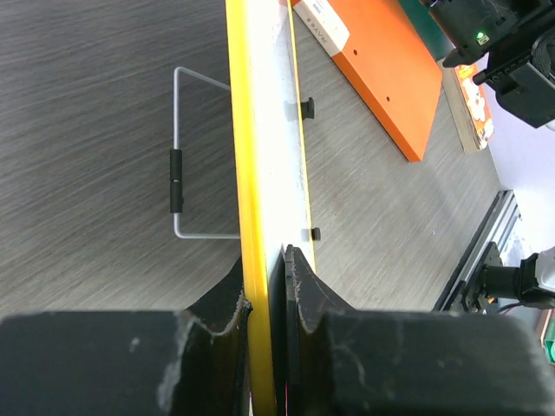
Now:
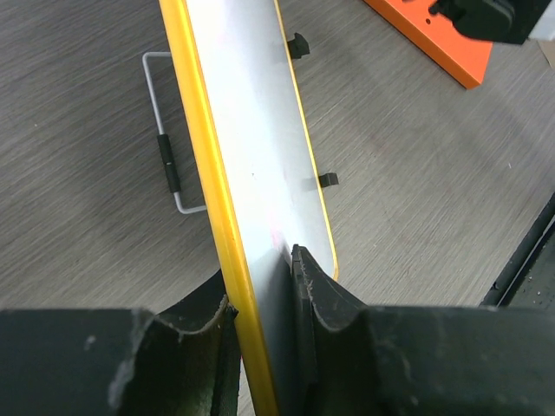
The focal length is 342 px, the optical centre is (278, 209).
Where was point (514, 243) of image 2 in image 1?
[433, 301]
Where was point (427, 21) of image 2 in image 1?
[387, 98]
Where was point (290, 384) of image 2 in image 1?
on the gripper
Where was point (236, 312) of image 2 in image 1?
on the gripper
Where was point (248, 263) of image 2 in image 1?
moved
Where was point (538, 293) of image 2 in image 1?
hidden
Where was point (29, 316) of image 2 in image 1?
on the gripper
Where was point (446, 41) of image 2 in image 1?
[400, 118]
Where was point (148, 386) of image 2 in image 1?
on the gripper
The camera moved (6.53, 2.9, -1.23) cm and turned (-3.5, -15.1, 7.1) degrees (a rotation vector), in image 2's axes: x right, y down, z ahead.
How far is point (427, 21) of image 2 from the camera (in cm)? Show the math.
Same point in image 1: (387, 98)
Lens distortion: small
Without the rotation = (387, 98) rotated by (3.5, 15.1, -7.1) degrees = (483, 37)
Parallax in x = 483 - 427 = 56 px
Pixels from centre = 483 - 278 = 205 px
Depth = (focal length * move right - pixels from centre * move ahead) / parallax = (342 * 6.53 - 205 * (-1.23)) / 56 = (2233.26 - (-252.15)) / 56 = 2485.41 / 56 = 44.4 cm
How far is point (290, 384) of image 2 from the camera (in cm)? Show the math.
Same point in image 1: it moves with the camera, so can't triangulate
Estimated depth ~ 10.1 cm
